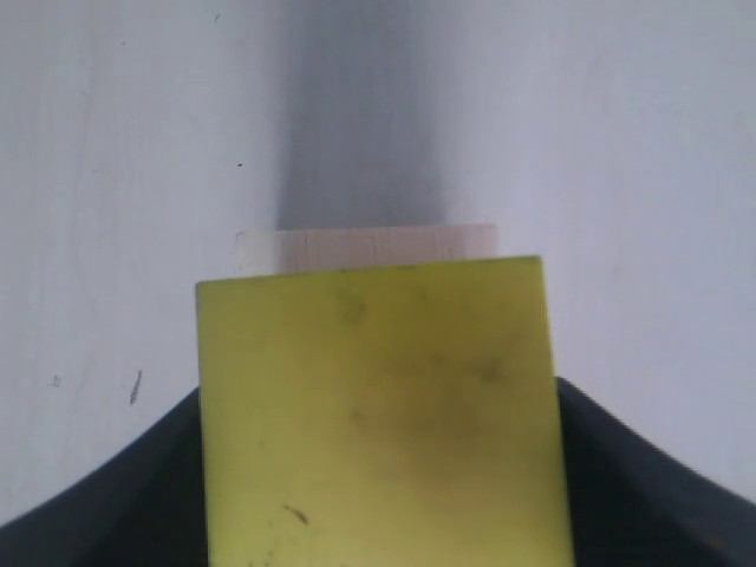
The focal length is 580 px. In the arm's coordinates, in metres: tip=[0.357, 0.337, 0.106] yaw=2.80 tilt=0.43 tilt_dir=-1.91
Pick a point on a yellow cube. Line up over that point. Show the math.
Yellow cube: pixel (378, 414)
Where the gripper would land: (384, 423)
Error right in the image: about -0.002 m
Error up in the image: about 0.007 m
Image right, in the arm's axes = (cos(yaw), sin(yaw)) = (cos(2.80), sin(2.80)) = (-0.942, 0.335)
Image up, in the arm's axes = (-sin(yaw), cos(yaw)) = (-0.335, -0.942)
Move = error right * image right + error up * image up = -0.002 * (-0.942, 0.335) + 0.007 * (-0.335, -0.942) = (0.000, -0.007) m
New position = tip + move = (0.357, 0.337) + (0.000, -0.007) = (0.357, 0.330) m
Distance to move = sqrt(0.000^2 + (-0.007)^2) = 0.007 m
Lined up already (within 0.02 m)? 0.007 < 0.02, so yes
